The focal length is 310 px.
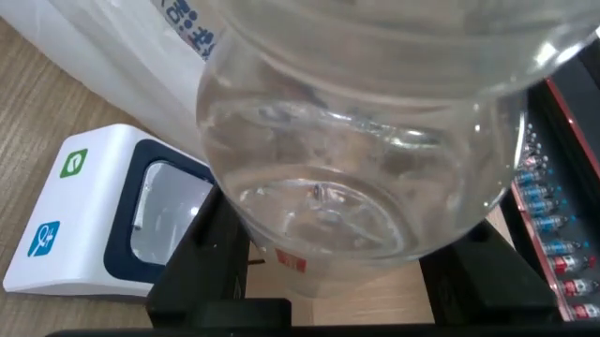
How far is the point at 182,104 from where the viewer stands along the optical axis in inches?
10.00

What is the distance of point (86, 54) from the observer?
8.50 inches

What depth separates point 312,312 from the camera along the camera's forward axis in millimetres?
378

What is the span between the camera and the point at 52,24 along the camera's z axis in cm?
19.8
